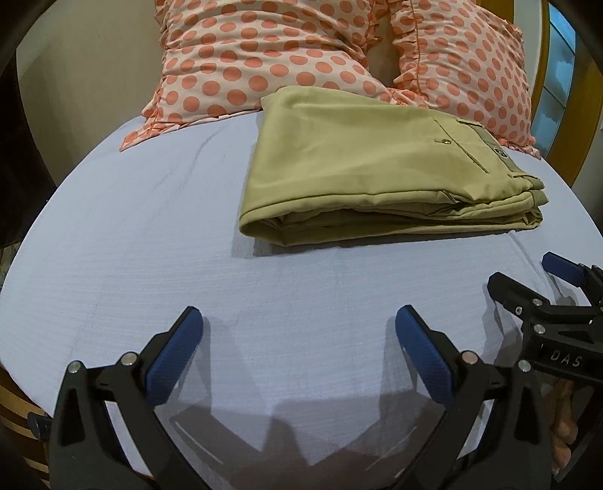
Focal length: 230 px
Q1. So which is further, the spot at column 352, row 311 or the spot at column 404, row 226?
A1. The spot at column 404, row 226.

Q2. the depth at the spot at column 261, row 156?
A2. 5.6 inches.

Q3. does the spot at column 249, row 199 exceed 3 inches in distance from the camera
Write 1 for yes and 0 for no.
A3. 1

